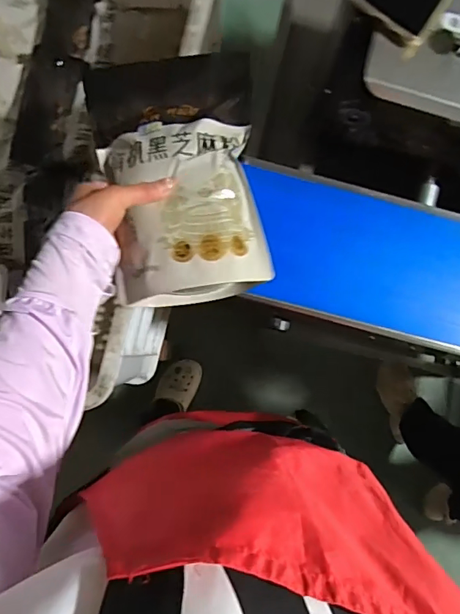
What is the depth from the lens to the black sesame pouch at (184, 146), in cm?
48.0
